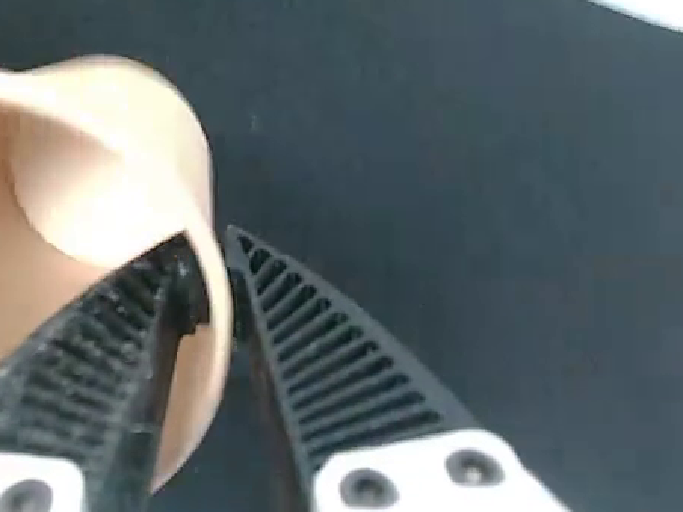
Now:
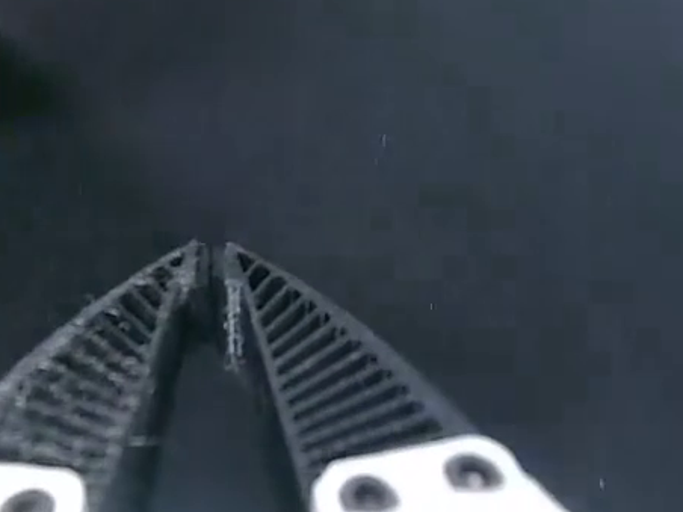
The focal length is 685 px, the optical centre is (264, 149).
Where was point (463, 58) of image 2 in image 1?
[273, 187]
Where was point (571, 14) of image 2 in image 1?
[390, 132]
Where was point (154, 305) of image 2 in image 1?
on the gripper
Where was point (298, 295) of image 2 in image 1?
on the gripper
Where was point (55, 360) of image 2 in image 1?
on the gripper
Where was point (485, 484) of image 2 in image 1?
on the gripper
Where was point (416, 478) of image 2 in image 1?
on the gripper
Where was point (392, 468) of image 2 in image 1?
on the gripper
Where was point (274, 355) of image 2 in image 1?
on the gripper
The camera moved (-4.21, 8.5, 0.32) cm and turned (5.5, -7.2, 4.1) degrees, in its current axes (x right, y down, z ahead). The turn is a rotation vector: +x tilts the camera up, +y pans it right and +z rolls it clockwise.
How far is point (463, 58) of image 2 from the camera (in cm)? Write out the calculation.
In image 1: (273, 187)
Lens distortion: small
With the camera's turn undone = (273, 187) rotated by (-5.5, 7.2, -4.1) degrees = (365, 250)
Disparity in y = 250 - 58 = 192 px
Pixels from centre = 250 - 149 = 101 px
Depth = (focal length · move down - pixels from centre · move ahead) / disparity = (685 · 8.5 - 101 · 0.32) / 192 = (5822.5 - 32.32) / 192 = 5790.18 / 192 = 30.2 cm
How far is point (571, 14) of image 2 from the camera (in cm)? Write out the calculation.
In image 1: (390, 132)
Lens distortion: small
With the camera's turn undone = (390, 132) rotated by (-5.5, 7.2, -4.1) degrees = (483, 186)
Disparity in y = 186 - 14 = 172 px
Pixels from centre = 186 - 149 = 37 px
Depth = (focal length · move down - pixels from centre · move ahead) / disparity = (685 · 8.5 - 37 · 0.32) / 172 = (5822.5 - 11.84) / 172 = 5810.66 / 172 = 33.8 cm
